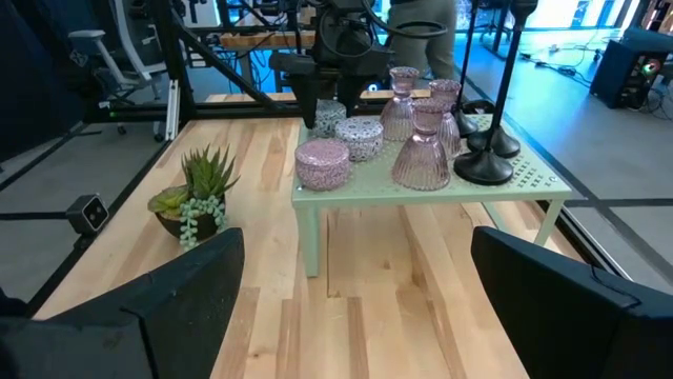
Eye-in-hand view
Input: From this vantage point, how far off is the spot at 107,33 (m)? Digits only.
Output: 2.47
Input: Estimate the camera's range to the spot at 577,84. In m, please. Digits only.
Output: 3.30
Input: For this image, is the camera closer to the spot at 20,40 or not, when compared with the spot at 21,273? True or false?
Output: False.
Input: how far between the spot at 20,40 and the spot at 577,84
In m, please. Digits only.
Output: 4.58
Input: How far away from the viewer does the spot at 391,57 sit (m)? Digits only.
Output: 0.44
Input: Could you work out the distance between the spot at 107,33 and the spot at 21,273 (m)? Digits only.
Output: 1.80
